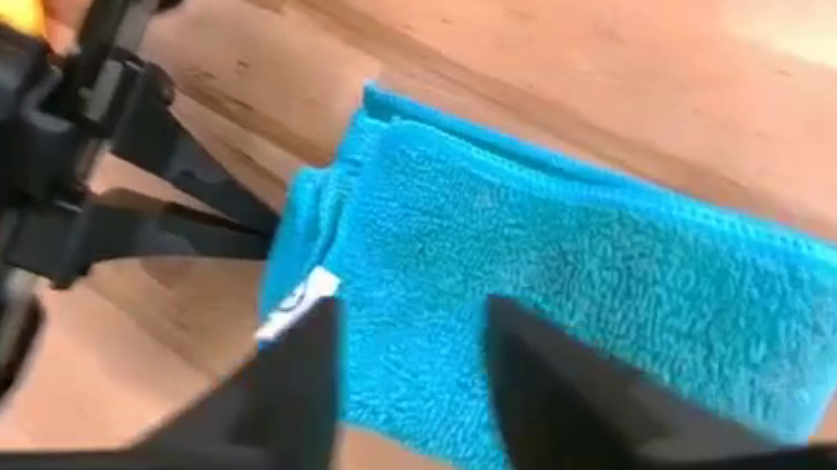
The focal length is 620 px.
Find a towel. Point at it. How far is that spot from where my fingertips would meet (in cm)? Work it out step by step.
Where the fingertips would meet: at (422, 323), depth ≈ 10.9 cm
Towel: at (450, 214), depth ≈ 18.0 cm
Ahead = object depth − fingertip depth = 18.0 − 10.9 = 7.1 cm
Right of the fingertips ≈ 1.5 cm
Down from the fingertips ≈ -1.9 cm
Straight-line distance = √(ahead² + right² + down²) = √(7.1² + 1.5² + (-1.9)²) = 7.5 cm
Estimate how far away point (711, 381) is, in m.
0.145
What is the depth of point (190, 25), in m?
0.255
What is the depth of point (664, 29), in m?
0.174
